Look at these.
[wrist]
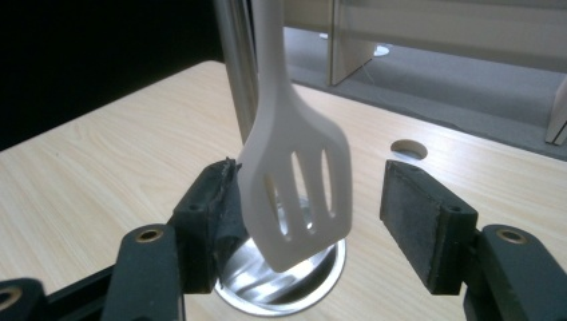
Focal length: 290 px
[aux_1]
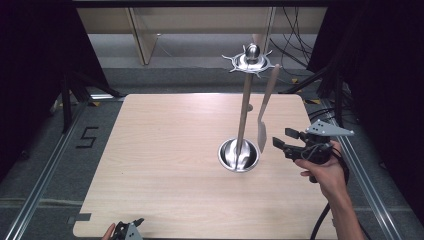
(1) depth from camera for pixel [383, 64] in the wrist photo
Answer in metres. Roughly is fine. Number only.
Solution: 2.4
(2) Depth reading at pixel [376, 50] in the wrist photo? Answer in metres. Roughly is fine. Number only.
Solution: 2.6
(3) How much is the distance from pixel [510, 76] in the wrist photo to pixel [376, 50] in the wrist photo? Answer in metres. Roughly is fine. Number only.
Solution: 1.0
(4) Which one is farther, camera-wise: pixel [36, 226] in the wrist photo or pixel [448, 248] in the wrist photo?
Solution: pixel [36, 226] in the wrist photo
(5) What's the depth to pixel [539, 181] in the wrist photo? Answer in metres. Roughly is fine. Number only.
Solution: 0.4
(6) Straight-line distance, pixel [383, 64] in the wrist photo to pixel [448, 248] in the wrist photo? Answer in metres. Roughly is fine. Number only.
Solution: 2.6
